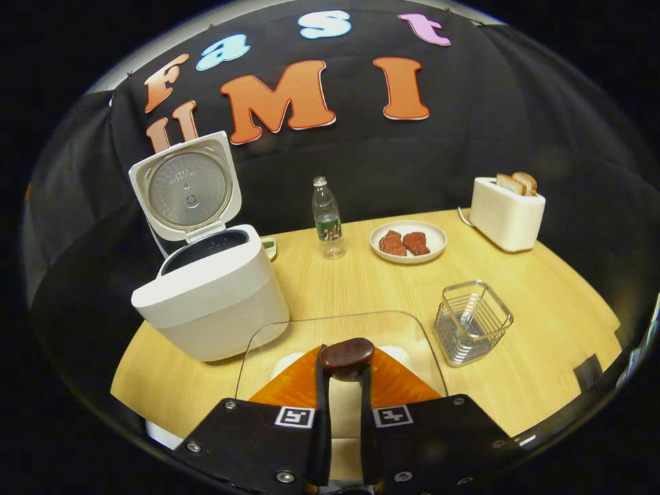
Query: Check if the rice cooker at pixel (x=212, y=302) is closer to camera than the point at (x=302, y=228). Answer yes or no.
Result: Yes.
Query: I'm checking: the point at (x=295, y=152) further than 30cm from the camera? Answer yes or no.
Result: Yes.
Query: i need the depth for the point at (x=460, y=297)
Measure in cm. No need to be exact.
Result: 29cm.
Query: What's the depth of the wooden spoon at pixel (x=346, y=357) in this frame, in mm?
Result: 109mm.
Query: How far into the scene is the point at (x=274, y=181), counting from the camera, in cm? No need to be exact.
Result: 71cm.
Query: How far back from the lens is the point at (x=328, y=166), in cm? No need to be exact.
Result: 68cm.
